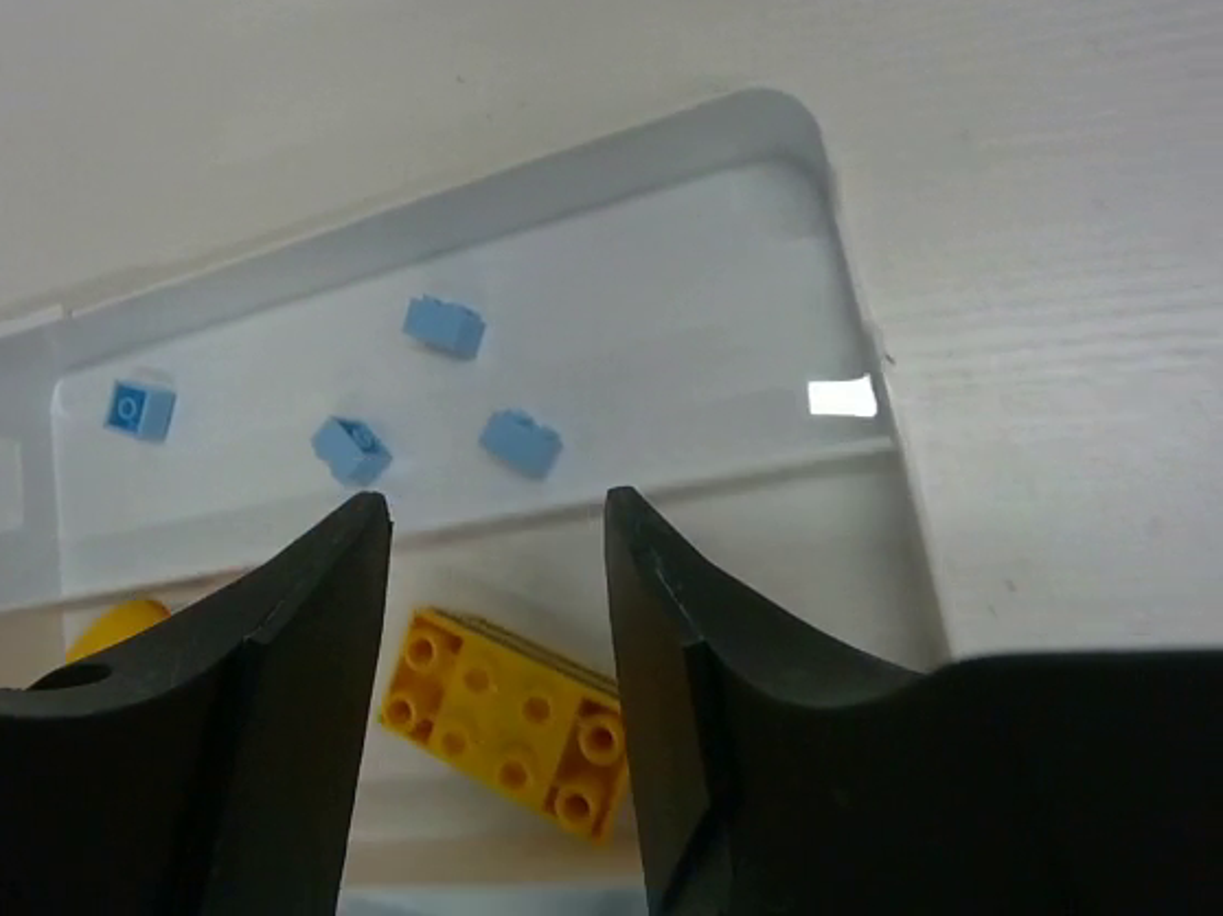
> Jaw opening for the small blue lego near (529, 445)? A rough figure will do.
13 mm
> How long is the small blue lego near (529, 445), measured along its longest visible side? A rough figure will do.
19 mm
> Could you tell me how far apart the small blue lego near (529, 445) and the tiny light blue brick near (446, 325) really are? A rough figure will do.
39 mm
